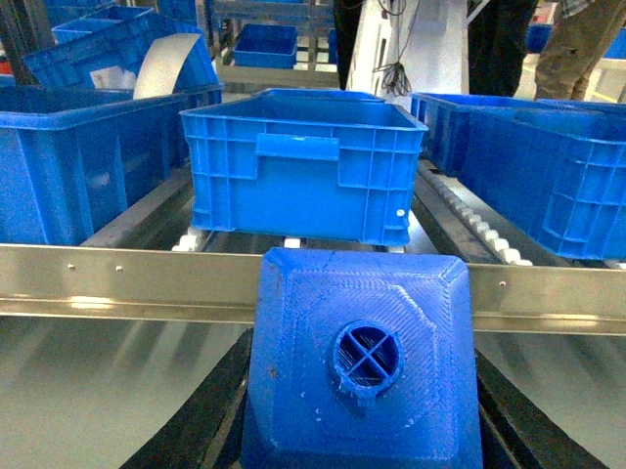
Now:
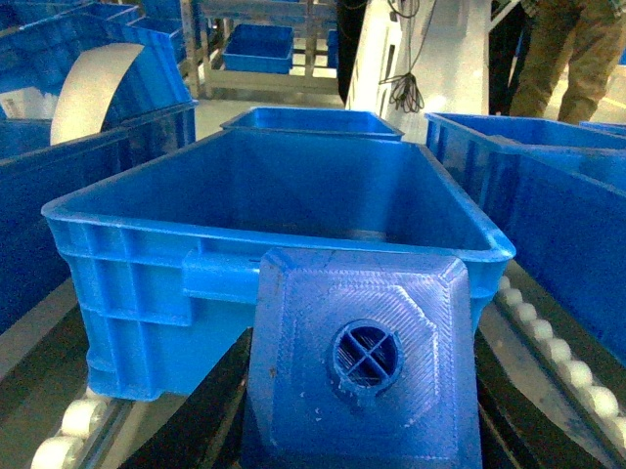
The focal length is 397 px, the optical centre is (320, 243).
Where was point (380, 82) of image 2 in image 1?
[374, 70]
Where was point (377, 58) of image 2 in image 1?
[371, 50]
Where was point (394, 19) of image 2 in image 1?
[385, 16]
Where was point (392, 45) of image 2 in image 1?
[384, 39]
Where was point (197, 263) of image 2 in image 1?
[264, 136]
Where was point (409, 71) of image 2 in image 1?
[398, 61]
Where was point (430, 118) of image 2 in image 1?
[413, 96]
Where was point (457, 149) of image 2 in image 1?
[431, 115]
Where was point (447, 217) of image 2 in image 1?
hidden
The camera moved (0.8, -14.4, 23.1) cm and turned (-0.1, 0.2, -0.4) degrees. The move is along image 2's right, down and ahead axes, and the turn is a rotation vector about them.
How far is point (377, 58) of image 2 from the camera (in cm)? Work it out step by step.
Same point in image 1: (371, 50)
Lens distortion: small
Without the rotation = (371, 50) rotated by (0.1, -0.2, 0.4) degrees = (371, 50)
Parallax in y = 50 - 58 = -8 px, too small to triangulate
Depth by eye ≈ 137.8 cm
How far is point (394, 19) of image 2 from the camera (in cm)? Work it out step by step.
Same point in image 1: (385, 16)
Lens distortion: small
Without the rotation = (385, 16) rotated by (0.1, -0.2, 0.4) degrees = (385, 16)
Parallax in x = 385 - 394 = -9 px, too small to triangulate
Depth by eye ≈ 131.1 cm
